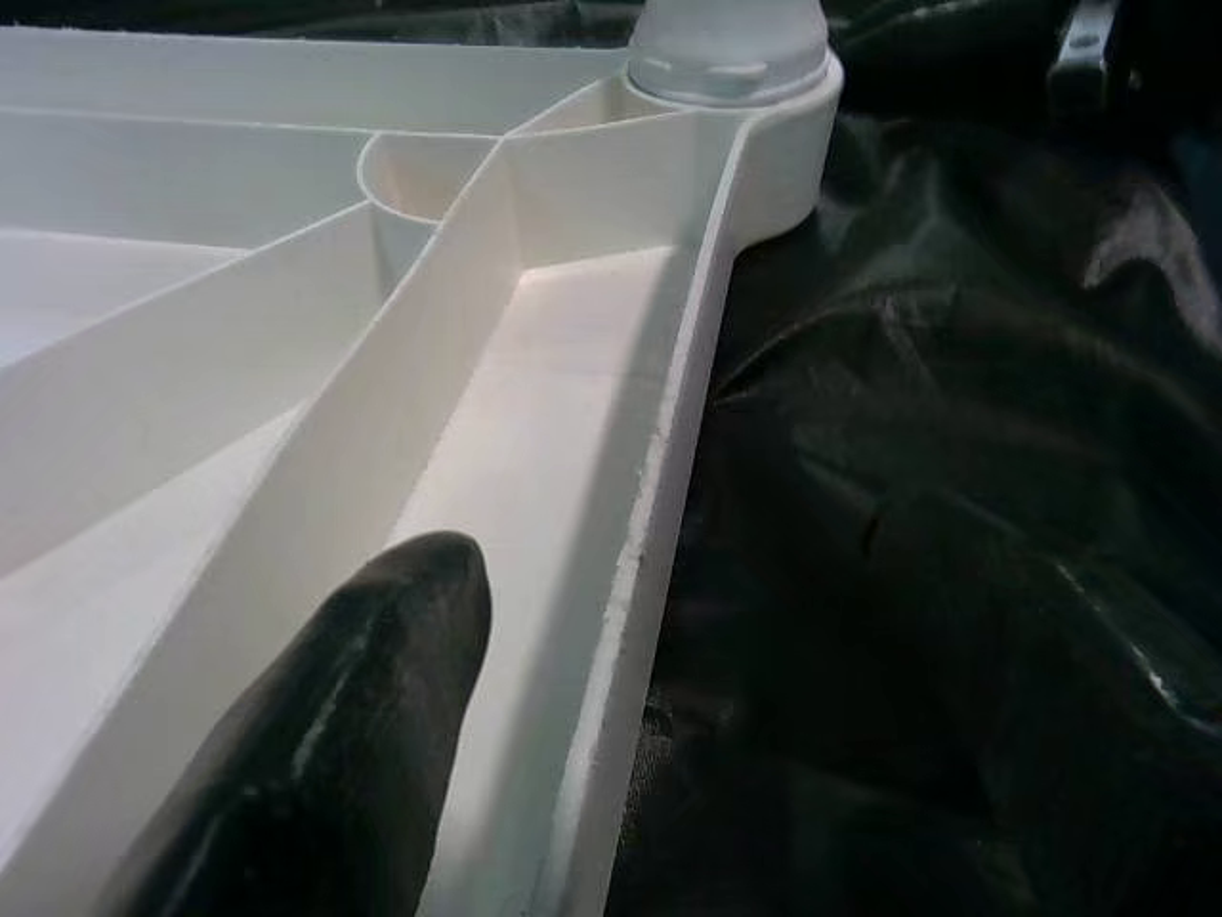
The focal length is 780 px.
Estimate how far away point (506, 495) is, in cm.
17.3
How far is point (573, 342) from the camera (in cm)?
21.3
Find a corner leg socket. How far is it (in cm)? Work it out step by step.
Position in the image: (736, 86)
Edges: (629, 53), (833, 53)
Span in pixels = 833 − 629 = 204 px
True span ≈ 6.2 cm
Distance from the camera = focal length × true span / span in pixels = 780 × 6.2 / 204 = 23.7 cm
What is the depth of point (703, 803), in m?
0.119
